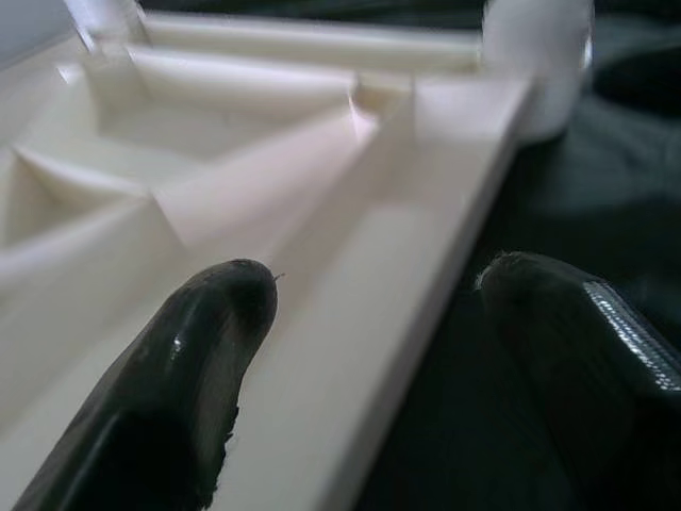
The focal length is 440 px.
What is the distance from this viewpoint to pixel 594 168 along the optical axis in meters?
0.290

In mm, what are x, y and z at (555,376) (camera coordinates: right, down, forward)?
(38, 22, 76)

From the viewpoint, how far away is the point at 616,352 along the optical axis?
0.204 ft

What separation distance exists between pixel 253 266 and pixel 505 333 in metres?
0.056

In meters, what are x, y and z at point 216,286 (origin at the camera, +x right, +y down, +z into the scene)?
(-0.023, 0.006, 0.078)

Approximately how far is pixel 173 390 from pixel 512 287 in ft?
0.213

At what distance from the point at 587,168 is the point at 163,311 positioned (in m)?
0.301

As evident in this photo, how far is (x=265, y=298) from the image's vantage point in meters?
0.094

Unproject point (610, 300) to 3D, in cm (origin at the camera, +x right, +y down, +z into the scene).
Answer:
(4.1, 0.7, 6.7)

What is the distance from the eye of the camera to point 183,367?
61 mm

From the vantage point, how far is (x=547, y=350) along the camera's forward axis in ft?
0.258

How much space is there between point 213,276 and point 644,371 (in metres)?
0.072

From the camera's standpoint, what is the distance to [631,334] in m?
0.062

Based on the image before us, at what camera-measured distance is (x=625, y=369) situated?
0.061m

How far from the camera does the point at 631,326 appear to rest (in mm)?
63

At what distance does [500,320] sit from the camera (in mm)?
93
